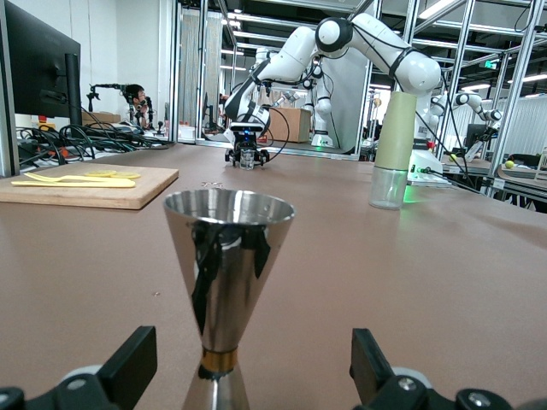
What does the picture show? A metal jigger stands between two black gripper fingers at a brown table, with a cutting board holding yellow utensils, a green cylinder on a clear base, and white robot arms behind.
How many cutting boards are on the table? There is one cutting board.
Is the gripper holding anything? No, its fingers are open and don't appear to be touching anything.
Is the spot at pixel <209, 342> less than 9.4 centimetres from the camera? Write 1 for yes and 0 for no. 0
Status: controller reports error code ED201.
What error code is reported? The reported error code is ED201.
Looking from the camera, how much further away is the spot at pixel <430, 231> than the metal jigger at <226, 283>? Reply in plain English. Roughly 43.7 centimetres farther from the camera.
